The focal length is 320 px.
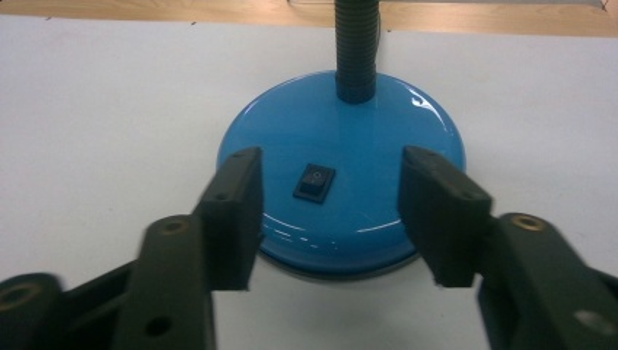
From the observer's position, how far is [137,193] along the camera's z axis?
0.651 feet

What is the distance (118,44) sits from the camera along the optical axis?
32.7 cm

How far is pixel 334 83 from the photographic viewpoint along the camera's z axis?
20.7 centimetres

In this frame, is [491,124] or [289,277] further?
[491,124]

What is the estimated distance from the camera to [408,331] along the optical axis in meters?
0.136

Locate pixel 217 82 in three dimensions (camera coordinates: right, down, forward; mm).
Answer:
(-76, -78, 267)

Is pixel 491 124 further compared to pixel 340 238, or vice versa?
pixel 491 124

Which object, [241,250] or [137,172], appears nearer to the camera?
[241,250]

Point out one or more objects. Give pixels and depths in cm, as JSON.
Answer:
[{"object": "black rocker switch", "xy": [317, 181], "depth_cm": 15.6}]

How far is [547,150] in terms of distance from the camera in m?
0.190

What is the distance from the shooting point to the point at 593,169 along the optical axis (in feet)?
0.586

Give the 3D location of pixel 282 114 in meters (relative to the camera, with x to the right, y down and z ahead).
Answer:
(-0.016, -0.036, 0.192)

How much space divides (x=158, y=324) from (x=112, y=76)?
308 mm

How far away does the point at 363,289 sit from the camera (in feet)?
0.488

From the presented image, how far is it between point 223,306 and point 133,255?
62mm

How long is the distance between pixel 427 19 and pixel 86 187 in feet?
1.093

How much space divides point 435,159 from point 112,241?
0.175 metres

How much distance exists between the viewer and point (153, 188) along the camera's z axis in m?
0.199
